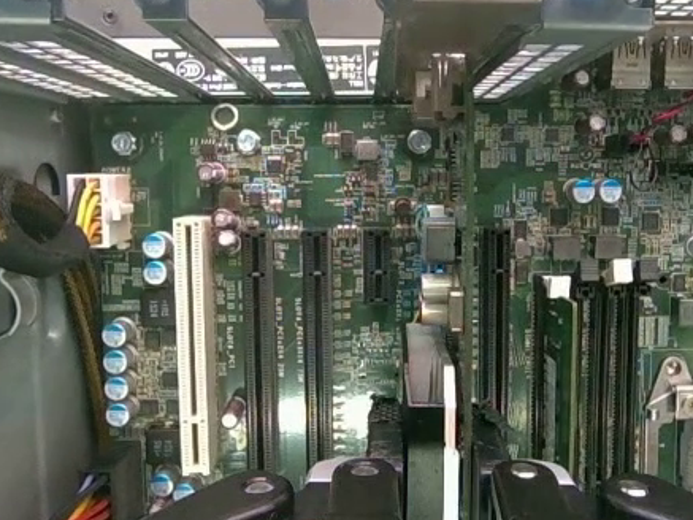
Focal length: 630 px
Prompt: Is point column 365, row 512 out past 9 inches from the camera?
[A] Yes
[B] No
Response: [B]

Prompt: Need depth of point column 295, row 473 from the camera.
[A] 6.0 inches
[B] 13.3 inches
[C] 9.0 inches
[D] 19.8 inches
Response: [C]

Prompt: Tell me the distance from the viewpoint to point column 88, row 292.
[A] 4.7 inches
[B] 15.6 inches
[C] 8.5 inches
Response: [C]

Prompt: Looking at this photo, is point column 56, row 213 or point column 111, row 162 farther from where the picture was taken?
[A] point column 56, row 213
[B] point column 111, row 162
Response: [B]

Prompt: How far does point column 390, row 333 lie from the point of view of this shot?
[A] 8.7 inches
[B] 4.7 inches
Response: [A]

